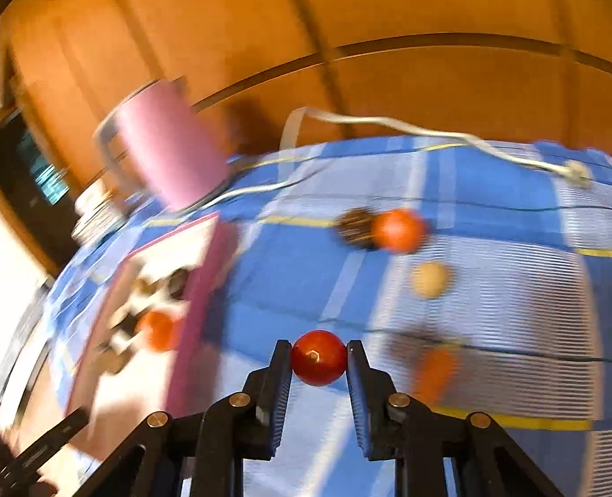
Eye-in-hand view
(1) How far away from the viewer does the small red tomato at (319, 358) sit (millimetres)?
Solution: ~109 millimetres
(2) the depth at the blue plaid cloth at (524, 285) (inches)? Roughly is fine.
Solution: ~6 inches
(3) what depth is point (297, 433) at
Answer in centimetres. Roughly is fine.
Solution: ~14 centimetres
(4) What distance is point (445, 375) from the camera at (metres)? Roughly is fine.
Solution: ~0.13 metres
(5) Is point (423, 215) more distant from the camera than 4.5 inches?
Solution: yes
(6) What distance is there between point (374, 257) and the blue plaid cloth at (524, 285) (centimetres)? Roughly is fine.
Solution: ~13 centimetres
